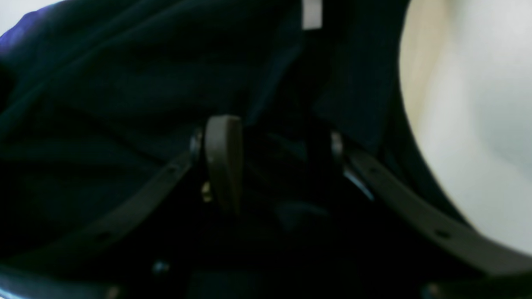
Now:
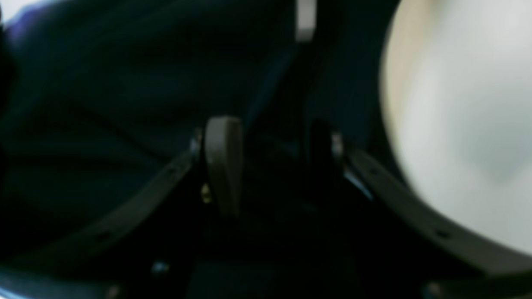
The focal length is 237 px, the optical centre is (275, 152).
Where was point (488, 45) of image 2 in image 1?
[524, 12]
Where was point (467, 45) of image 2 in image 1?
[498, 14]
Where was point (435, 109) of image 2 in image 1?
[462, 90]
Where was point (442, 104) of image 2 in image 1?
[470, 83]
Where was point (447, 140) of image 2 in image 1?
[477, 124]
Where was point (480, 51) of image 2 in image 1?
[514, 19]
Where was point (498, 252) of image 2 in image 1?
on the gripper
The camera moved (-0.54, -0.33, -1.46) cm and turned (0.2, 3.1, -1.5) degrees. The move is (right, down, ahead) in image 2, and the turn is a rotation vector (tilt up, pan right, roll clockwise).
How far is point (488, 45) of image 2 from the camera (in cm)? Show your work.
In image 1: (524, 12)
Lens distortion: too large to triangulate
Depth ~ 13.2 cm
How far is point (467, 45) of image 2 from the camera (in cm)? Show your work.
In image 1: (498, 14)
Lens distortion: too large to triangulate
Depth ~ 13.3 cm
